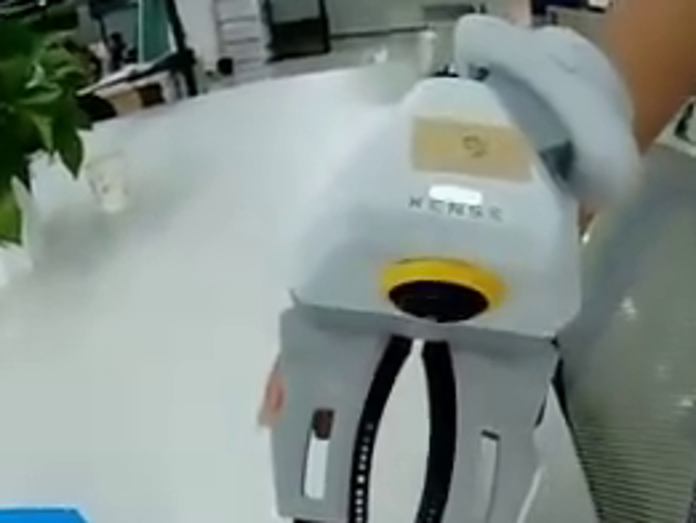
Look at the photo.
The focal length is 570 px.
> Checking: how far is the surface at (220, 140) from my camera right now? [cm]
108.9 centimeters
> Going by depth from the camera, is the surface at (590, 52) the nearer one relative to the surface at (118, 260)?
yes
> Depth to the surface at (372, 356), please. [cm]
16.6 centimeters
